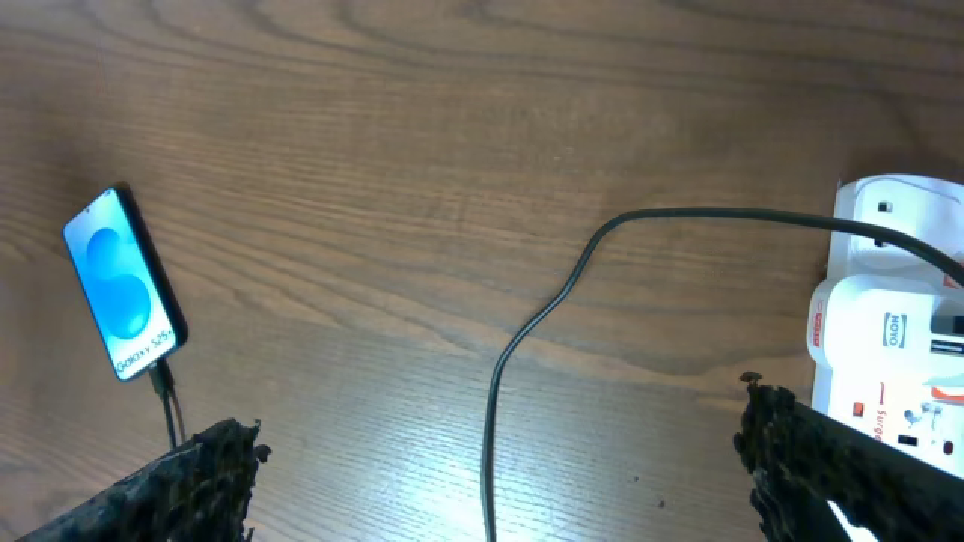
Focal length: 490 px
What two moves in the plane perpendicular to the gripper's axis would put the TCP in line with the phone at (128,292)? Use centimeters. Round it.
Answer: It's 29 centimeters to the left and 12 centimeters down.
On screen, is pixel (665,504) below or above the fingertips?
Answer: Pixel (665,504) appears below the fingertips in the image.
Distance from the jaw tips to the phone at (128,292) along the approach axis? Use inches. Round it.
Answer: 11 inches ahead.
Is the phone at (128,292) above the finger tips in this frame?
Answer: Yes.
